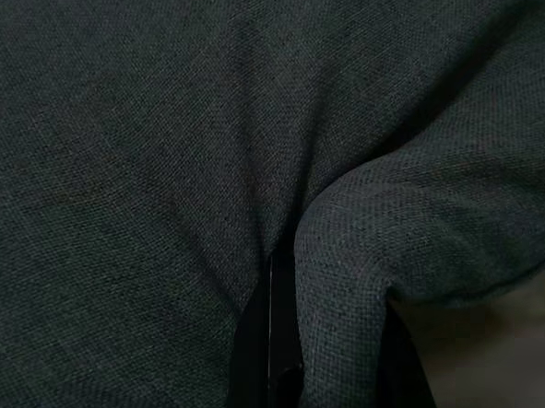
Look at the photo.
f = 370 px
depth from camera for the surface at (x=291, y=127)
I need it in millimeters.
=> 91 mm
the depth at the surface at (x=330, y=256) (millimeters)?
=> 68 mm
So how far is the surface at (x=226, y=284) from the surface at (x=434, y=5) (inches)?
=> 3.3 in
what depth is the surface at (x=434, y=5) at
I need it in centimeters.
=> 9.1 cm
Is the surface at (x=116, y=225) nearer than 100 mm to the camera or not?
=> Yes
